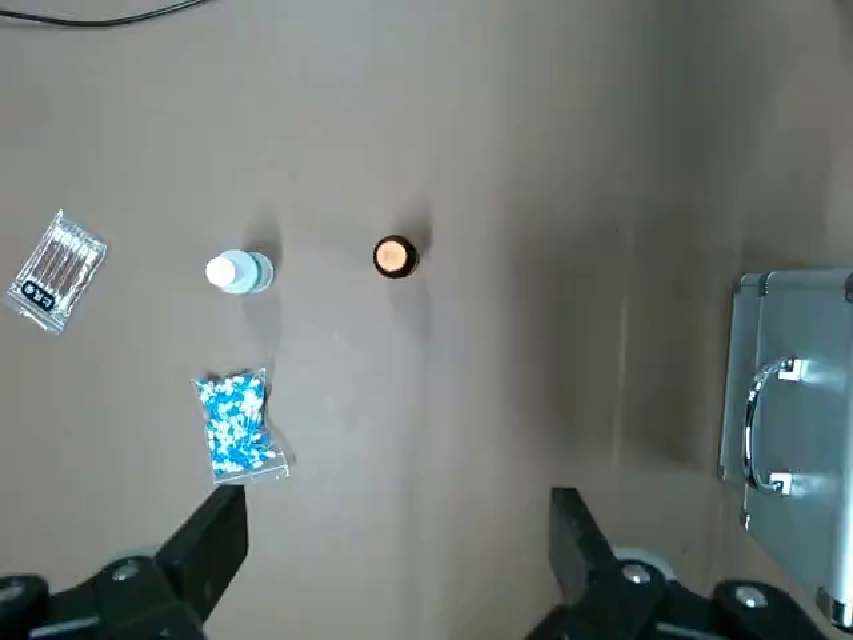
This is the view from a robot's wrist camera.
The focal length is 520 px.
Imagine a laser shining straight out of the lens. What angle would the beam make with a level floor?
About 85°
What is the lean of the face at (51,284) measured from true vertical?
About 90°
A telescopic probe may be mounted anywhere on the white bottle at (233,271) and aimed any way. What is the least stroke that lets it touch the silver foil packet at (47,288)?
About 6.9 inches
